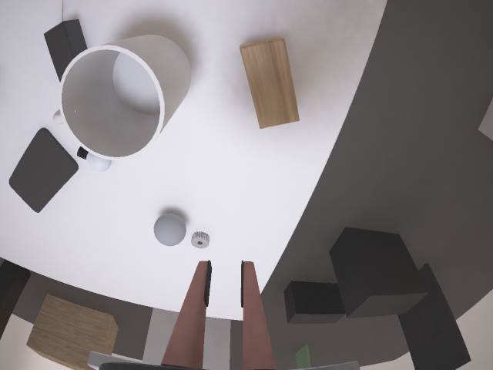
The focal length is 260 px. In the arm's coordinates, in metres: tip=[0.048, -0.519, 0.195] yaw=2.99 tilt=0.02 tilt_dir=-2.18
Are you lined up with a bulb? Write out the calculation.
Bulb: pixel (94, 160)
Spot straight below the gripper: (236, 117)
Gap right in the picture ≈ -0.160 m
Gap up in the picture ≈ -0.031 m
Picture right, in the arm's axes = (cos(yaw), sin(yaw)) = (cos(2.99), sin(2.99)) = (-0.989, 0.151)
Picture up, in the arm's axes = (-sin(yaw), cos(yaw)) = (-0.151, -0.989)
Move = gap right × picture right + gap up × picture up = -0.160 × (-0.989, 0.151) + (-0.031) × (-0.151, -0.989) = (0.163, 0.006) m
Target = tip + move = (0.048, -0.519) + (0.163, 0.006) = (0.211, -0.513) m
Distance to move = √(0.163² + 0.006²) = 0.163 m
Lined up (within 0.02 m)? 0.163 ≥ 0.02, so no
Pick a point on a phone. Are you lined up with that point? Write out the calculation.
Phone: pixel (42, 170)
Spot straight below the gripper: (236, 117)
Gap right in the picture ≈ -0.272 m
Gap up in the picture ≈ -0.051 m
Picture right, in the arm's axes = (cos(yaw), sin(yaw)) = (cos(2.99), sin(2.99)) = (-0.989, 0.151)
Picture up, in the arm's axes = (-sin(yaw), cos(yaw)) = (-0.151, -0.989)
Move = gap right × picture right + gap up × picture up = -0.272 × (-0.989, 0.151) + (-0.051) × (-0.151, -0.989) = (0.277, 0.009) m
Target = tip + move = (0.048, -0.519) + (0.277, 0.009) = (0.325, -0.510) m
Distance to move = √(0.277² + 0.009²) = 0.277 m
Lined up (within 0.02 m)? 0.277 ≥ 0.02, so no
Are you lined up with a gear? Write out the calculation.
Gear: pixel (200, 240)
Spot straight below the gripper: (236, 117)
Gap right in the picture ≈ -0.054 m
Gap up in the picture ≈ -0.170 m
Picture right, in the arm's axes = (cos(yaw), sin(yaw)) = (cos(2.99), sin(2.99)) = (-0.989, 0.151)
Picture up, in the arm's axes = (-sin(yaw), cos(yaw)) = (-0.151, -0.989)
Move = gap right × picture right + gap up × picture up = -0.054 × (-0.989, 0.151) + (-0.170) × (-0.151, -0.989) = (0.079, 0.160) m
Target = tip + move = (0.048, -0.519) + (0.079, 0.160) = (0.127, -0.359) m
Distance to move = √(0.079² + 0.160²) = 0.178 m
Lined up (within 0.02 m)? 0.178 ≥ 0.02, so no
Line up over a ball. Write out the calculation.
Ball: pixel (169, 230)
Spot straight below the gripper: (236, 117)
Gap right in the picture ≈ -0.083 m
Gap up in the picture ≈ -0.125 m
Picture right, in the arm's axes = (cos(yaw), sin(yaw)) = (cos(2.99), sin(2.99)) = (-0.989, 0.151)
Picture up, in the arm's axes = (-sin(yaw), cos(yaw)) = (-0.151, -0.989)
Move = gap right × picture right + gap up × picture up = -0.083 × (-0.989, 0.151) + (-0.125) × (-0.151, -0.989) = (0.101, 0.111) m
Target = tip + move = (0.048, -0.519) + (0.101, 0.111) = (0.149, -0.408) m
Distance to move = √(0.101² + 0.111²) = 0.150 m
Lined up to begin with (within 0.02 m)? 0.150 ≥ 0.02, so no
